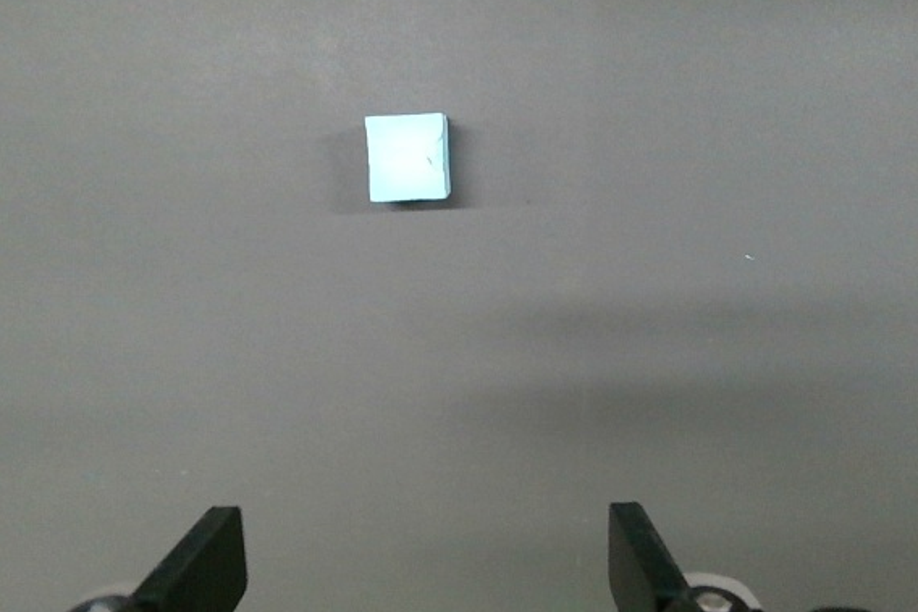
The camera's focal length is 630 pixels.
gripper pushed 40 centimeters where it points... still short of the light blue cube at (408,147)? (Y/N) N
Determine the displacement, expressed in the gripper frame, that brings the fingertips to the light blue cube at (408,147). 3.5 centimeters to the left, then 15.4 centimeters up, then 31.0 centimeters forward
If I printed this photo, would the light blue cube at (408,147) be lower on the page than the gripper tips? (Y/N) N
